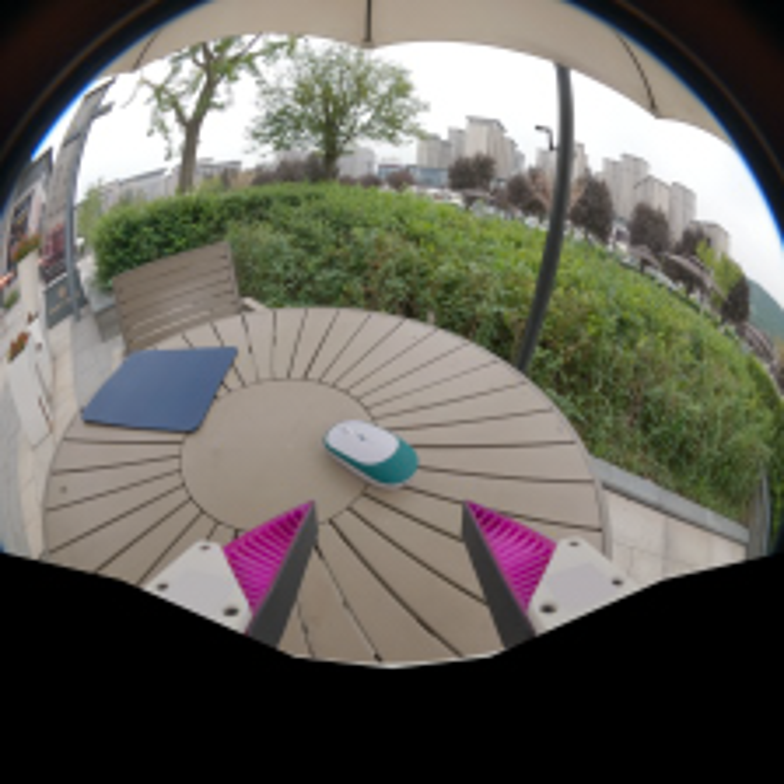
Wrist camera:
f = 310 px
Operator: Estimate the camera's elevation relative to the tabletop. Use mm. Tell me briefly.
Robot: The camera is 250 mm above the tabletop.
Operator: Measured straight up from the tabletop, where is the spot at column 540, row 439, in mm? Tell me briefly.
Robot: Relative to the tabletop, the height of the spot at column 540, row 439 is 0 mm.
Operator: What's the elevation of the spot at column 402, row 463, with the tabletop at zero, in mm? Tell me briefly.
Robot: Relative to the tabletop, the height of the spot at column 402, row 463 is 27 mm.
